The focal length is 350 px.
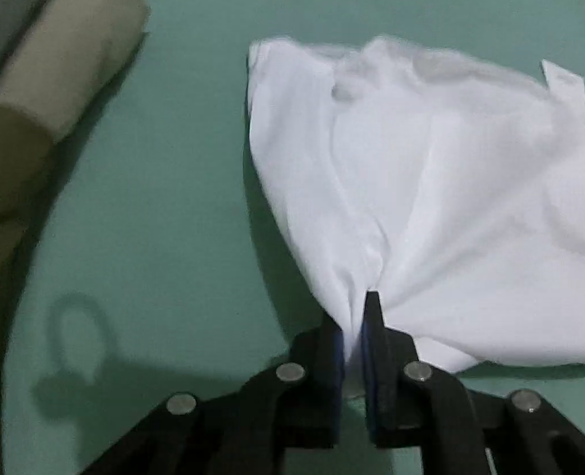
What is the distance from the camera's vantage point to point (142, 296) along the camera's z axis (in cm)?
15.0

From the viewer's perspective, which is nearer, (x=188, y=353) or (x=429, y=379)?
(x=429, y=379)

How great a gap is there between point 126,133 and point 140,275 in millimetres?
85

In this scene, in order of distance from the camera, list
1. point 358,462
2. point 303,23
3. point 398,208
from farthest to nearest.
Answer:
point 303,23
point 398,208
point 358,462

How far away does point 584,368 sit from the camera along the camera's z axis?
150 mm

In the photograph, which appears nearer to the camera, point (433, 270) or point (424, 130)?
point (433, 270)

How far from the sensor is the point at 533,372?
14.5 cm

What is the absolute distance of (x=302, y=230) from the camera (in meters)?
0.143

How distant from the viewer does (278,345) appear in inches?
5.86

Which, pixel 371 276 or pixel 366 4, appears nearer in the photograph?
pixel 371 276

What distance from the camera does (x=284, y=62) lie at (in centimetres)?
20.2

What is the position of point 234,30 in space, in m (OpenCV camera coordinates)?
(-0.048, -0.152, 0.227)

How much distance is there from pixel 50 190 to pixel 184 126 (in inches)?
3.49

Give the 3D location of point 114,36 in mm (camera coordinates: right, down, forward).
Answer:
(-109, -112, 161)

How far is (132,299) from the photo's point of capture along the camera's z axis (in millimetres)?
149

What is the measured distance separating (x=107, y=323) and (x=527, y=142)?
25.8 cm

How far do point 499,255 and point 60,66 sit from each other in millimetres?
238

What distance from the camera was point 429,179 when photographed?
0.167 metres

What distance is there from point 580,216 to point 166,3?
1.160ft

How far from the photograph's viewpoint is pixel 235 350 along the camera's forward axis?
0.146m

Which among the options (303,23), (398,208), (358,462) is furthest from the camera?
(303,23)

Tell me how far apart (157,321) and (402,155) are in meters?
0.144

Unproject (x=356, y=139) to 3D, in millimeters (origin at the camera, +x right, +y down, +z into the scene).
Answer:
(32, -51, 173)
